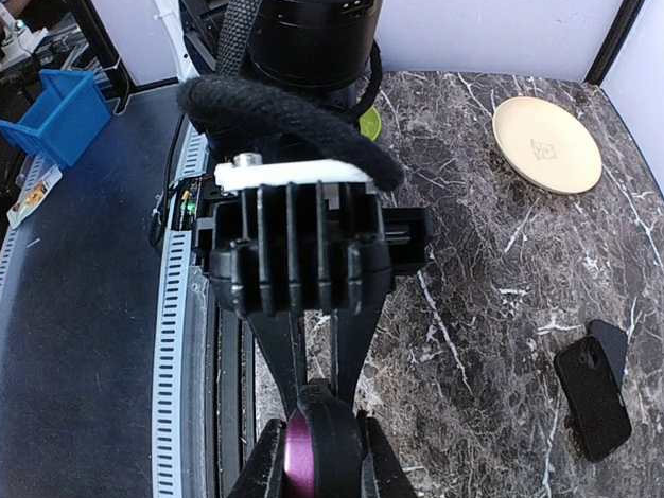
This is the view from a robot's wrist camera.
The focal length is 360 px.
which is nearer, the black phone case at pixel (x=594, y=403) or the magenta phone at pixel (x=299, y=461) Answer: magenta phone
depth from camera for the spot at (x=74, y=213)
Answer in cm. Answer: 48.8
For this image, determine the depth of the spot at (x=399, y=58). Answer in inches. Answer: 24.7
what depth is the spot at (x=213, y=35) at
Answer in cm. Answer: 17.5
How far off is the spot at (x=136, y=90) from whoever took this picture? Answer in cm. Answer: 61.0
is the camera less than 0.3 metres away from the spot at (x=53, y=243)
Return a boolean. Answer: false
